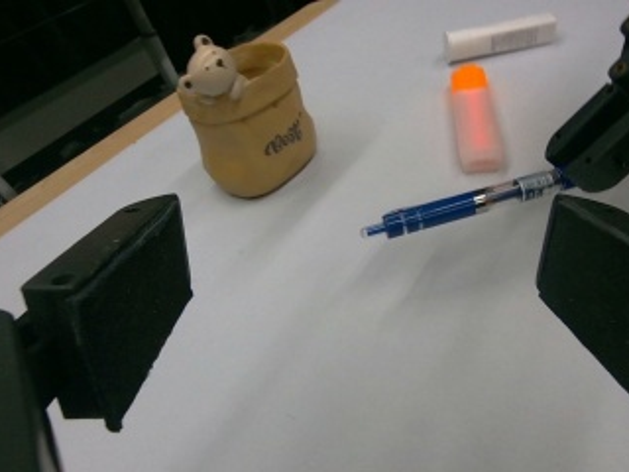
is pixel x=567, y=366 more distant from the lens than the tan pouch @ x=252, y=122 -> No
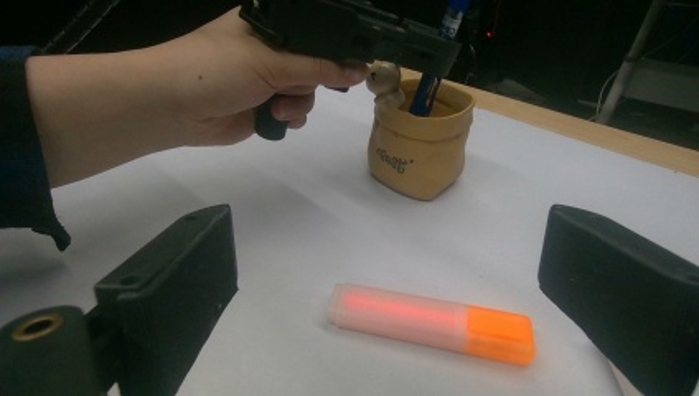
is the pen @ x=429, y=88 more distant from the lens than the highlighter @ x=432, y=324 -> Yes
